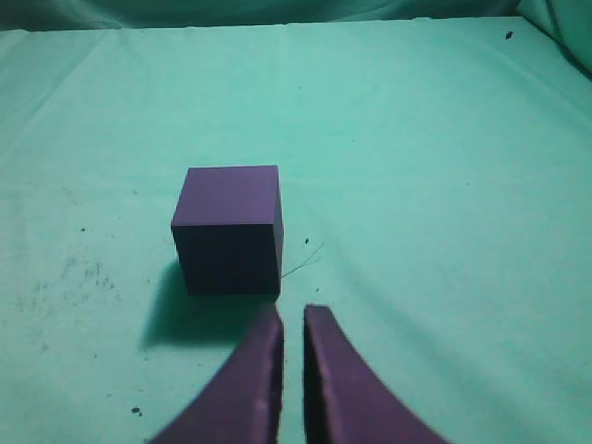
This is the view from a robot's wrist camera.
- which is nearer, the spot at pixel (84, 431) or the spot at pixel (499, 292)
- the spot at pixel (84, 431)
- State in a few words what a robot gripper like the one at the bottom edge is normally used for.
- Grasping and holding objects
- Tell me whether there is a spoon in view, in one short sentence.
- No, there is no spoon in view.
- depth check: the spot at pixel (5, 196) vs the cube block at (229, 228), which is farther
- the spot at pixel (5, 196)
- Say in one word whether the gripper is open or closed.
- Closed
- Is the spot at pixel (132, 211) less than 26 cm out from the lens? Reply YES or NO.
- NO
